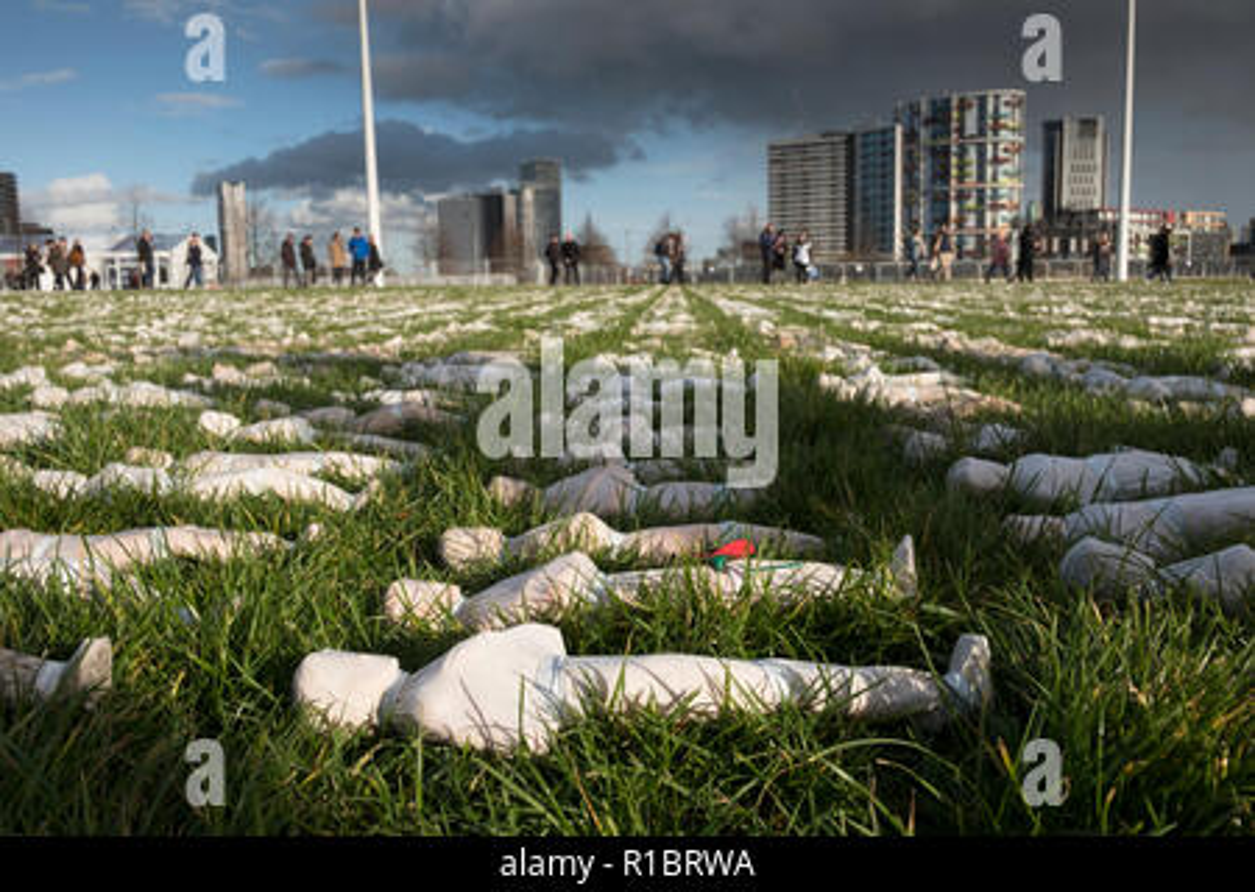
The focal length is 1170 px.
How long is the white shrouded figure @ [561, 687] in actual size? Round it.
12 inches.

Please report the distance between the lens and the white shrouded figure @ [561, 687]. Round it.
20 inches.

